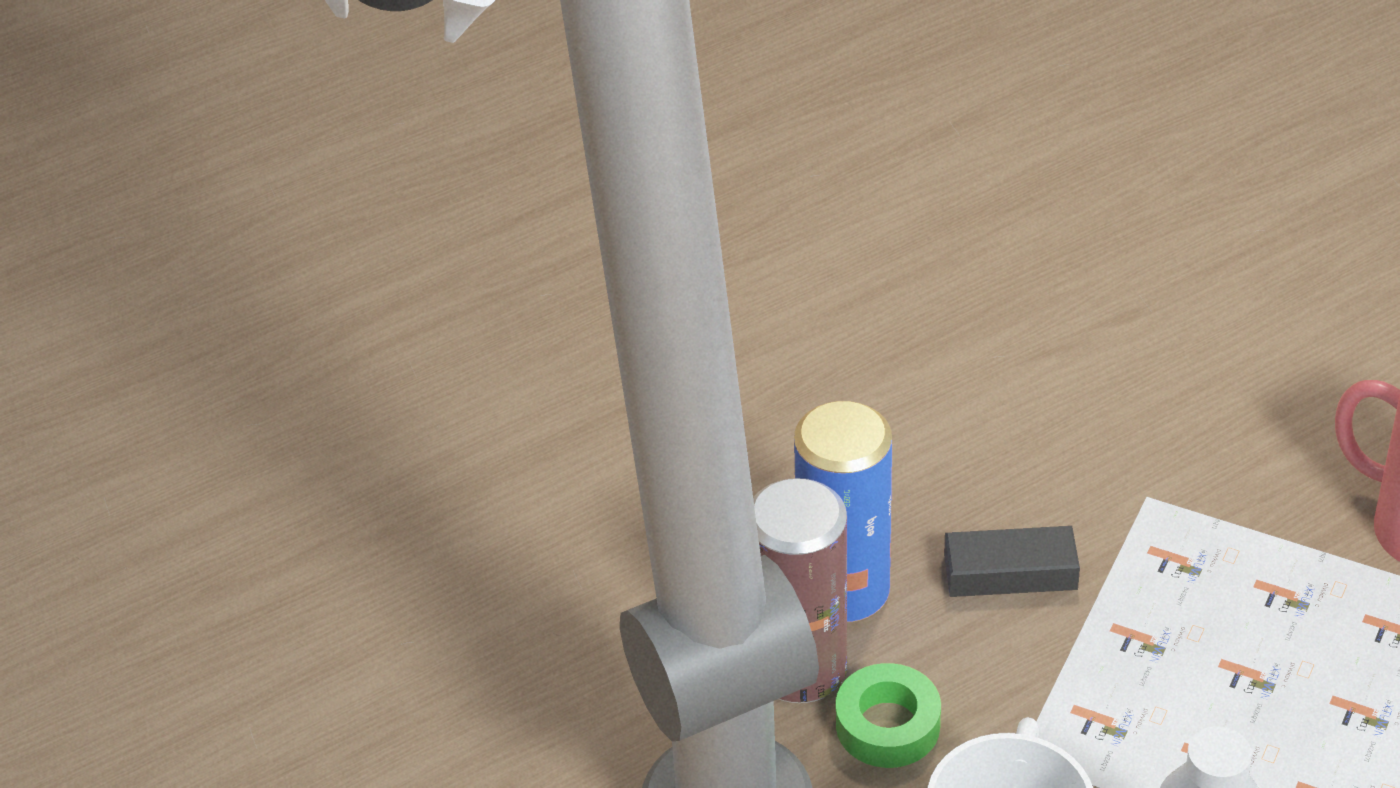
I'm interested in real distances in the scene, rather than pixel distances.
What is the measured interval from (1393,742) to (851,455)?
334 mm

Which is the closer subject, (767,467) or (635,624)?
(635,624)

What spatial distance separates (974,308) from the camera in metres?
1.72

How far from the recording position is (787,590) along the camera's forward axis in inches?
51.74

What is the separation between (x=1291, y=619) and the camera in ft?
5.03

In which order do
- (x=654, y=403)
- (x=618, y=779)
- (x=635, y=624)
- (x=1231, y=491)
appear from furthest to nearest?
(x=1231, y=491) > (x=618, y=779) > (x=635, y=624) > (x=654, y=403)

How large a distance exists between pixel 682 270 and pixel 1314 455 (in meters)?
0.59

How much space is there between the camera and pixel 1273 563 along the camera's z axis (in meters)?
1.56

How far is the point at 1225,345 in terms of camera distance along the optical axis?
1.69m

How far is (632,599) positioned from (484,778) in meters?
0.15

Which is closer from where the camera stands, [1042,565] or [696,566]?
[696,566]

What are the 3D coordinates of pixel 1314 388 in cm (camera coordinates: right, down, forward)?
(37.6, -0.3, 165.8)

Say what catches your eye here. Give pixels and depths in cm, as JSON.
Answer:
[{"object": "block", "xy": [1011, 561], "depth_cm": 154.2}, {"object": "can", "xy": [862, 482], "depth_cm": 145.7}]

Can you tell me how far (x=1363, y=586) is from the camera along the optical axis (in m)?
1.55

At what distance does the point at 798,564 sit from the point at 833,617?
0.06 m

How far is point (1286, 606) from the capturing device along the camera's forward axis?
1539mm

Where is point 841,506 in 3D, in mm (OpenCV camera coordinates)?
(75, 59, 1428)

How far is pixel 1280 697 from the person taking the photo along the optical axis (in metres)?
1.49
